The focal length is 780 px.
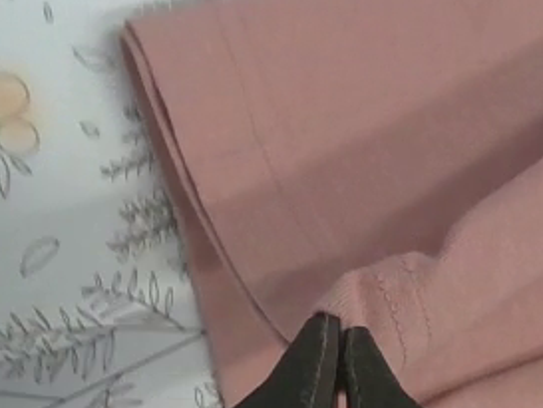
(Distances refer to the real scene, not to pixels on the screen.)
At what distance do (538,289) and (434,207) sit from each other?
1.74 inches

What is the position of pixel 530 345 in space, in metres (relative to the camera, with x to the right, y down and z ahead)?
(0.083, 0.045, 0.241)

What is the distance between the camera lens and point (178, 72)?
204mm

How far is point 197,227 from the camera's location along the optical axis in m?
0.21

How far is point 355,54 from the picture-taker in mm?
222

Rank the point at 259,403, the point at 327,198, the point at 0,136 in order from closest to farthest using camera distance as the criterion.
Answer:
1. the point at 259,403
2. the point at 0,136
3. the point at 327,198

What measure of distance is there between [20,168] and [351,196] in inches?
3.47

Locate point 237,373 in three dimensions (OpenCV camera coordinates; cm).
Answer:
(-0.9, 4.7, 21.5)

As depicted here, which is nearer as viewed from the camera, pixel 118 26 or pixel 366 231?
pixel 118 26

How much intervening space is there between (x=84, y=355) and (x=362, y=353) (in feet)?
0.34

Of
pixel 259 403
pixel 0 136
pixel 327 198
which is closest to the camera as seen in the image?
pixel 259 403

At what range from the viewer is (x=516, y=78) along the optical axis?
0.785 ft

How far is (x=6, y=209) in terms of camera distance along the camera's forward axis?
7.76 inches

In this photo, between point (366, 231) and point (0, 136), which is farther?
point (366, 231)

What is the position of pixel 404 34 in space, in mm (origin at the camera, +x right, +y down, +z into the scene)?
(39, -49, 226)

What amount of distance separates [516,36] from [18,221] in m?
0.15

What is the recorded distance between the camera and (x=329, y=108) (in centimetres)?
22.1

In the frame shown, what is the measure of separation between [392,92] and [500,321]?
3.06 inches

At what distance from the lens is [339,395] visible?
0.11m

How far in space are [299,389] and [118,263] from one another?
0.359 feet

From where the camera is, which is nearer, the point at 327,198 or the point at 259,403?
the point at 259,403

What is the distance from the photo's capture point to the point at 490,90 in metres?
0.24

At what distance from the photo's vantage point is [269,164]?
0.707ft
